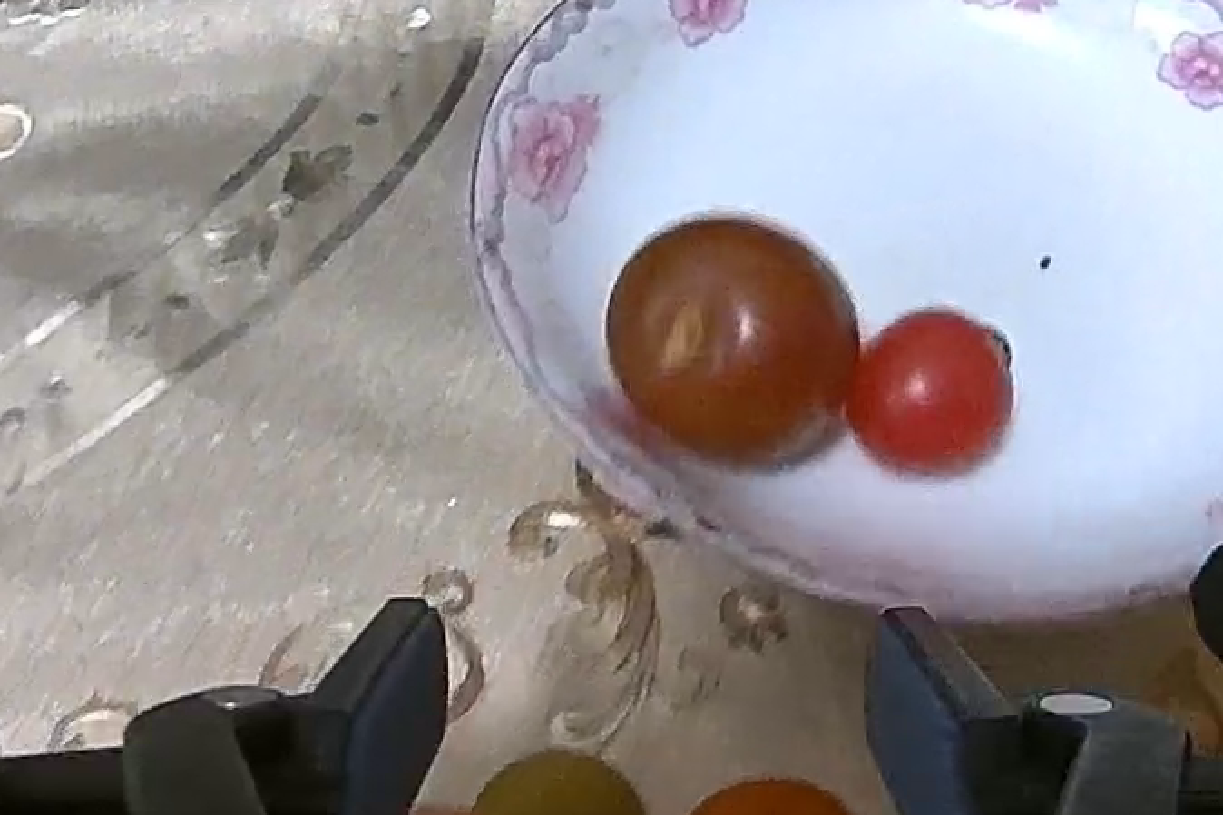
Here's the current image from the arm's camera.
If the small red cherry tomato @ (929, 391) were shoved to the left across the picture, would it head toward the edge or the middle?
[a] the middle
[b] the edge
a

Does a tool sliding straight from the small red cherry tomato @ (929, 391) to the large dark red tomato @ (730, 336) move toward the image's left edge?
[a] yes
[b] no
a

